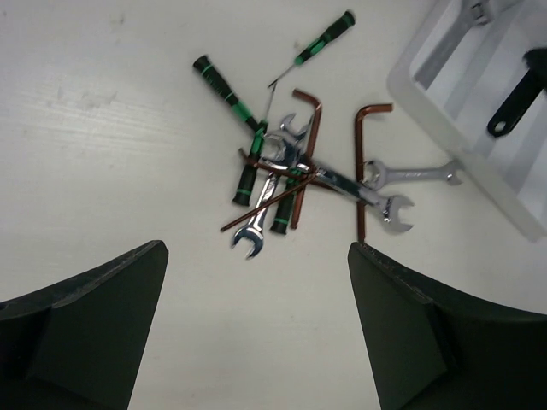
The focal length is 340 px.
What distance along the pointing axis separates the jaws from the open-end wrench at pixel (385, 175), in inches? Around 8.7 in to go.
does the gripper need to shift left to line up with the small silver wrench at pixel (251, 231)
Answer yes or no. Yes
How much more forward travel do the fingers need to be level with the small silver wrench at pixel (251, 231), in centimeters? Around 13.1 cm to go.
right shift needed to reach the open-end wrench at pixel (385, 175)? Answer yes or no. Yes
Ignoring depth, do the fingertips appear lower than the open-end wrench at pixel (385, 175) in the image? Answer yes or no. Yes.
